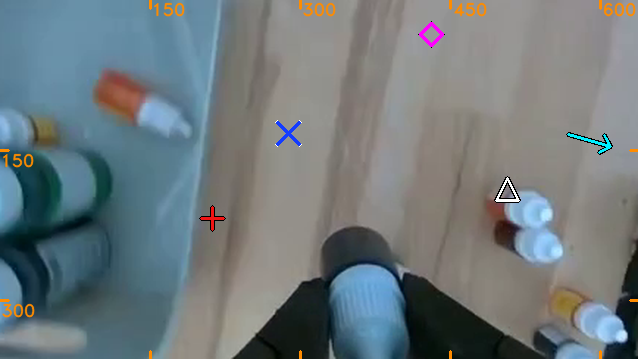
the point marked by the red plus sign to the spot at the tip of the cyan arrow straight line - 22.0 cm
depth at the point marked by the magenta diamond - 24.9 cm
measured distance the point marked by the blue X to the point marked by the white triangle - 12.0 cm
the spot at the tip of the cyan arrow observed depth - 26.2 cm
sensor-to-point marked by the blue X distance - 24.9 cm
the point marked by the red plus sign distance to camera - 25.1 cm
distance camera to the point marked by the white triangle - 25.3 cm
